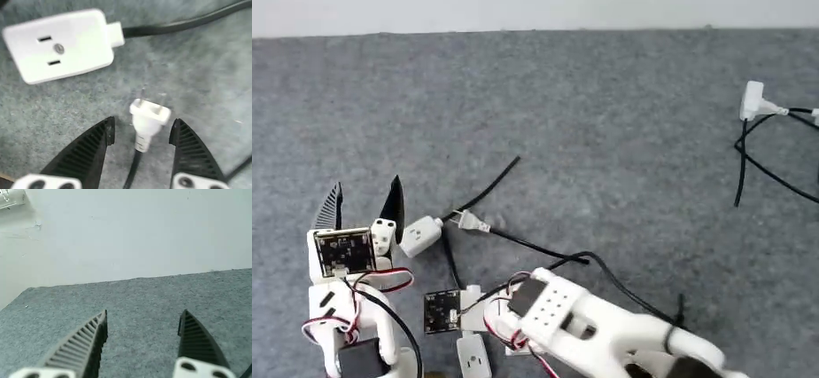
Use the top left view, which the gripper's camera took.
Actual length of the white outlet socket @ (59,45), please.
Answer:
about 5.5 cm
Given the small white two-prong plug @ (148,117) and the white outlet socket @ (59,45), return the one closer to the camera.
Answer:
the white outlet socket
